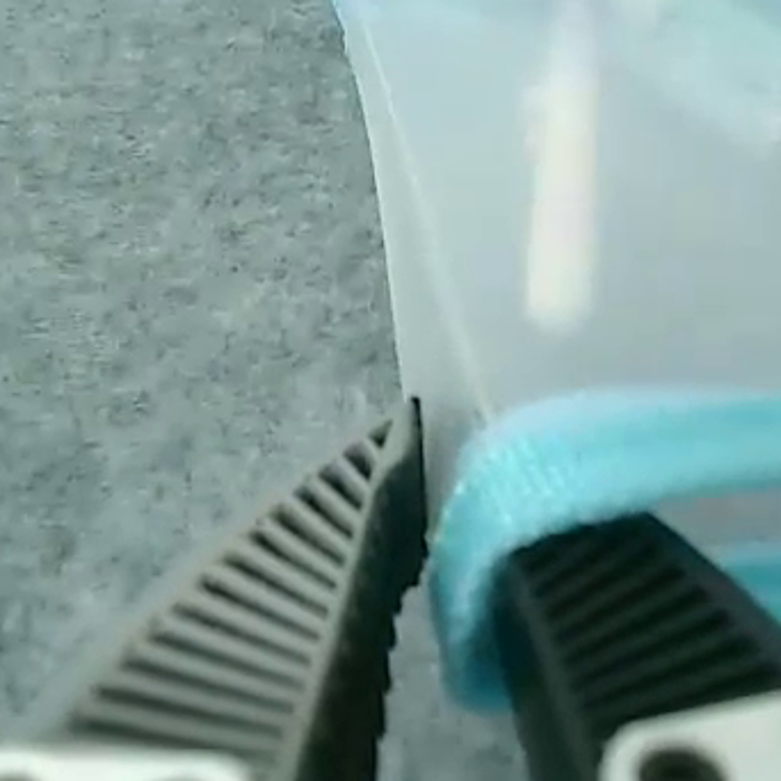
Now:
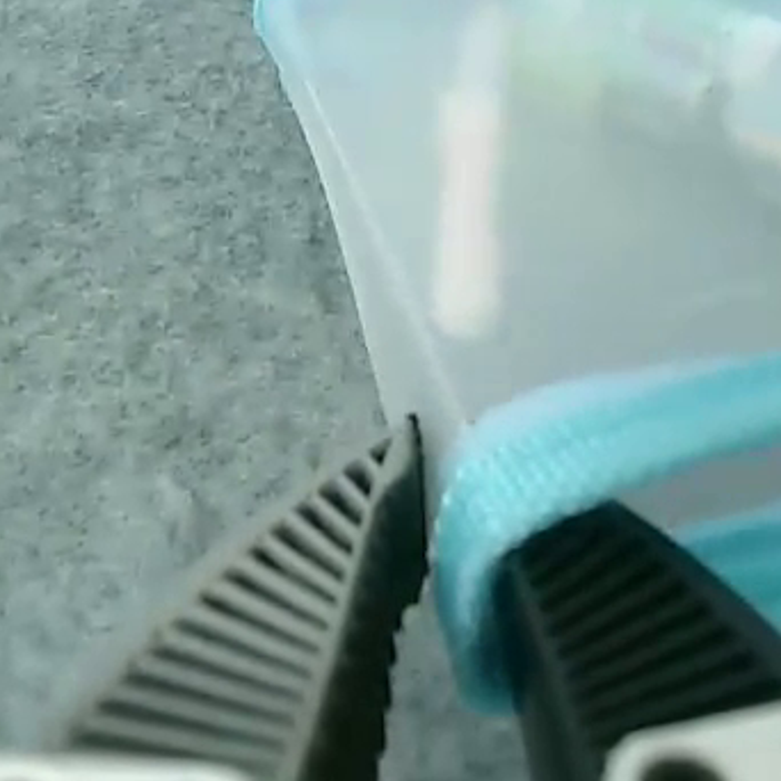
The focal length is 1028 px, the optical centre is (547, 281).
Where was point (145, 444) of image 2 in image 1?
[347, 352]
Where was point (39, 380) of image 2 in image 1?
[258, 266]
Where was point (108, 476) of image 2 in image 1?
[308, 373]
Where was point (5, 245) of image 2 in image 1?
[245, 129]
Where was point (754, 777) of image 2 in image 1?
on the gripper
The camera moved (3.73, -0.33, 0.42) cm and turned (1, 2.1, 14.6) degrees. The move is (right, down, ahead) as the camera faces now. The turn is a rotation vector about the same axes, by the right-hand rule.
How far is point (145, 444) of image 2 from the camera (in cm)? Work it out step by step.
Same point in image 1: (347, 352)
Lens distortion: small
Without the rotation = (347, 352) rotated by (-1, -2.1, -14.6) degrees = (335, 424)
Shift in x = 335 - 145 = 190 px
Pixels from centre = 335 - 547 = -212 px
Depth = (focal length * move right - pixels from centre * move ahead) / shift = (1028 * 3.73 - (-212) * 0.42) / 190 = (3834.44 - (-89.04)) / 190 = 3923.48 / 190 = 20.6 cm
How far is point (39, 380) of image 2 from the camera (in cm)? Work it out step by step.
Same point in image 1: (258, 266)
Lens distortion: small
Without the rotation = (258, 266) rotated by (-1, -2.1, -14.6) degrees = (225, 363)
Shift in x = 225 - 39 = 186 px
Pixels from centre = 225 - 547 = -322 px
Depth = (focal length * move right - pixels from centre * move ahead) / shift = (1028 * 3.73 - (-322) * 0.42) / 186 = (3834.44 - (-135.24)) / 186 = 3969.68 / 186 = 21.3 cm
